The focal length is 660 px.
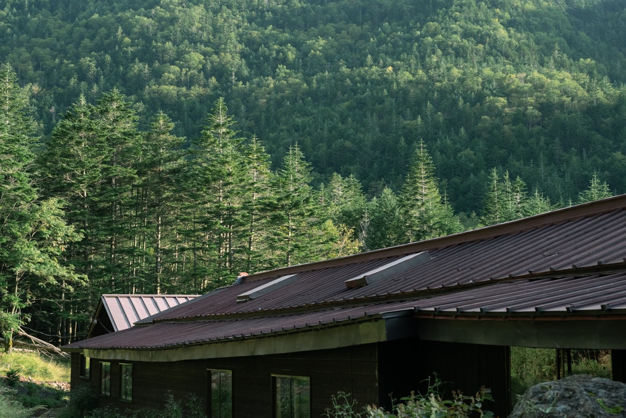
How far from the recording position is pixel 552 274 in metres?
8.35

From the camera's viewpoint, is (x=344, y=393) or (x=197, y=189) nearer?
(x=344, y=393)

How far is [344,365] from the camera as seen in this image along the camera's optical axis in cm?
902

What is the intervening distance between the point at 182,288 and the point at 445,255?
3137cm

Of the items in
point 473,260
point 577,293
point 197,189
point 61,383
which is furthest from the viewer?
point 197,189

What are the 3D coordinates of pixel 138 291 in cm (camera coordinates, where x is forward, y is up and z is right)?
(4186, -525, -1112)

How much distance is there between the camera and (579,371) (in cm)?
634

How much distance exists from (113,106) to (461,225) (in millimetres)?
32917

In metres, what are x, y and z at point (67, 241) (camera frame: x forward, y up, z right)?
(37.95, -1.86, -14.15)

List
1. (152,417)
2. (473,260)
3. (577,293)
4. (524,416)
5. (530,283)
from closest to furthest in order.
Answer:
(524,416) → (577,293) → (530,283) → (473,260) → (152,417)

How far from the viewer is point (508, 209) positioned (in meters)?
56.3

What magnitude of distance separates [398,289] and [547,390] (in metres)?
6.14

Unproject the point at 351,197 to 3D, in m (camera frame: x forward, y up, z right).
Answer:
(76.60, 1.36, 4.42)

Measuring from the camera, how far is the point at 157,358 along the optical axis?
1286cm

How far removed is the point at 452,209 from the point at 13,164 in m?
51.1

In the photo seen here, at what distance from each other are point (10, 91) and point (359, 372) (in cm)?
3971

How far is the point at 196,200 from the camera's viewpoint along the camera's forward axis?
42.5 meters

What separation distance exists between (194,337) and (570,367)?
7353mm

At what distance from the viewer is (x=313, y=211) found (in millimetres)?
43760

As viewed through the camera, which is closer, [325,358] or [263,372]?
[325,358]

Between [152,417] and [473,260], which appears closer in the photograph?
[473,260]

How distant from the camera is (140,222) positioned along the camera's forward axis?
43099 mm

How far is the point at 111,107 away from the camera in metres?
44.7
